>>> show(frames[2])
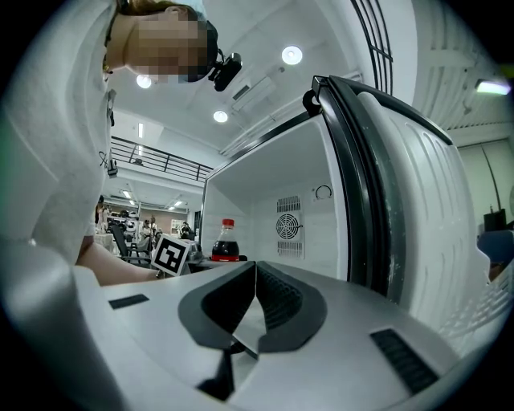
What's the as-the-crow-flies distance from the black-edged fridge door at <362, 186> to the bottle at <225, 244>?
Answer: around 25.2 cm
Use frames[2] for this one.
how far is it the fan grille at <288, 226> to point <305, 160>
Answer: around 21.4 cm
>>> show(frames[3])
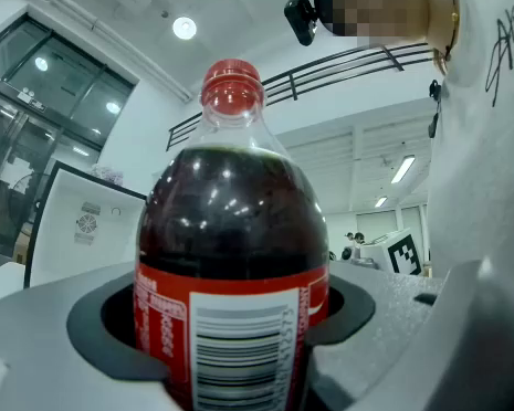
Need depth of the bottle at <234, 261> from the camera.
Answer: around 6.2 cm
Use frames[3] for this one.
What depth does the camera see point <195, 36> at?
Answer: around 212.8 cm
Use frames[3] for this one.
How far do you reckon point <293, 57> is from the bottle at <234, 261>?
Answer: around 337.8 cm
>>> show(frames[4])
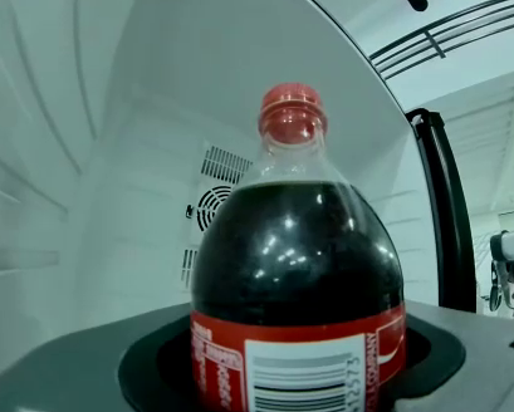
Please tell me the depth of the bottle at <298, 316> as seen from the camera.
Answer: around 7.1 cm
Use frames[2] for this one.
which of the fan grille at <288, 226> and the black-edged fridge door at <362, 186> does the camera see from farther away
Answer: the fan grille
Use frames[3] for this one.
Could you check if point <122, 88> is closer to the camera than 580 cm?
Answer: yes
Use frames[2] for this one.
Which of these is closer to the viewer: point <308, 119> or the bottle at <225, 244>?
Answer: point <308, 119>
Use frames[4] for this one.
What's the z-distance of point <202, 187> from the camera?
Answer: around 26.2 cm
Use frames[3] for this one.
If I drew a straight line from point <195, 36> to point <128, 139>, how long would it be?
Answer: around 259.0 cm
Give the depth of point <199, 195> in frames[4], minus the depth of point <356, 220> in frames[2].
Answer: 17.5 cm
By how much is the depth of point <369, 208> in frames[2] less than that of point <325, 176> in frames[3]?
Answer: 339.9 cm
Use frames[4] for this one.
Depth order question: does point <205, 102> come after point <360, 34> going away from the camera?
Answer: no
